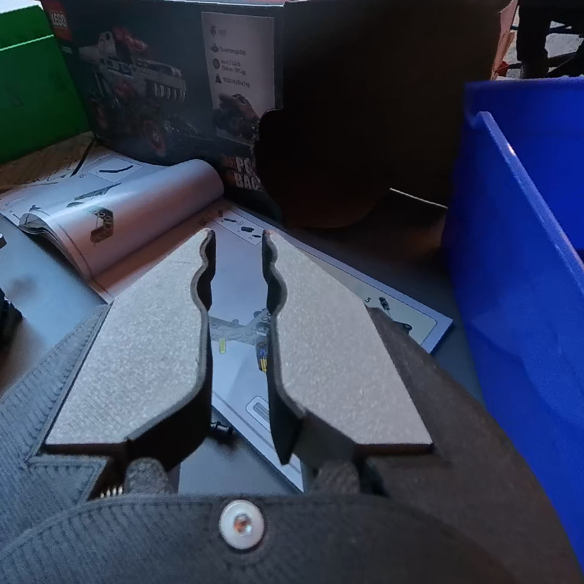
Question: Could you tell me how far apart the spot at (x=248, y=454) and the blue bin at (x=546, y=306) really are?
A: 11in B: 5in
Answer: B

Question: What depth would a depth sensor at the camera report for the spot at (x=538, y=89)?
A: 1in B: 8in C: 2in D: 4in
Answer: B

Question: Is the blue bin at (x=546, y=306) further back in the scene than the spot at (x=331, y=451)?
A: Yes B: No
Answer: A

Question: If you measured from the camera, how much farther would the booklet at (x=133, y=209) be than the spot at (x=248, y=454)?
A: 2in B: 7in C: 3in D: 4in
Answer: C

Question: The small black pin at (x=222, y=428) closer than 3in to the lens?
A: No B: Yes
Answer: A

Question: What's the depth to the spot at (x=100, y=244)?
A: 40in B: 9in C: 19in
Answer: B

